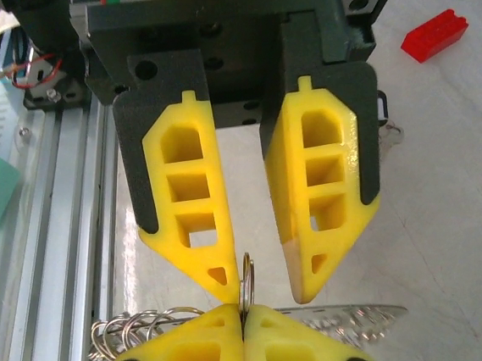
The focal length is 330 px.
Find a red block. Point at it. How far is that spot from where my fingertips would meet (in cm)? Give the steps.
Where the fingertips would meet: pixel (242, 325), depth ≈ 9.3 cm
Red block: pixel (443, 30), depth ≈ 35.8 cm
Ahead = object depth − fingertip depth = 35.8 − 9.3 = 26.5 cm
Right of the fingertips ≈ 22.2 cm
Down from the fingertips ≈ -21.8 cm
Straight-line distance = √(ahead² + right² + down²) = √(26.5² + 22.2² + (-21.8)²) = 40.9 cm
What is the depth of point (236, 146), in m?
0.33
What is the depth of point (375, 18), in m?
0.12
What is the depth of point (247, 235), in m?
0.29
